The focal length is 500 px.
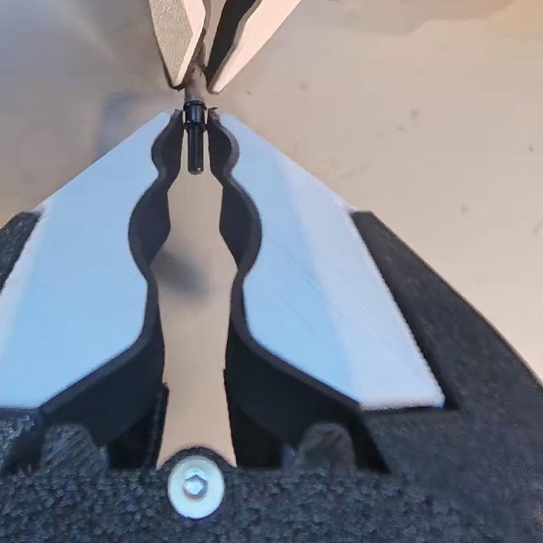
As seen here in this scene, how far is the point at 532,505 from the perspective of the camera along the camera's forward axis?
6.5 cm

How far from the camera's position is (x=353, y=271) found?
87mm

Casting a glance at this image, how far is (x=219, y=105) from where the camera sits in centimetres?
16.2

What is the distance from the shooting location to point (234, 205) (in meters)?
0.10

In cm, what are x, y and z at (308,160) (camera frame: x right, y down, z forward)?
(1.2, -4.1, 17.5)

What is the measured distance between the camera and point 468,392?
0.242ft

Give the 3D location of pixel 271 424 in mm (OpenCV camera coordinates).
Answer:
(-1, 21, 83)

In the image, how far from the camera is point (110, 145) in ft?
0.49

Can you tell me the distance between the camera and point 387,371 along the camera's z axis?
0.07 meters

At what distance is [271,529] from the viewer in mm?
56

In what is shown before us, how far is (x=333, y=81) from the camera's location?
17.7 centimetres
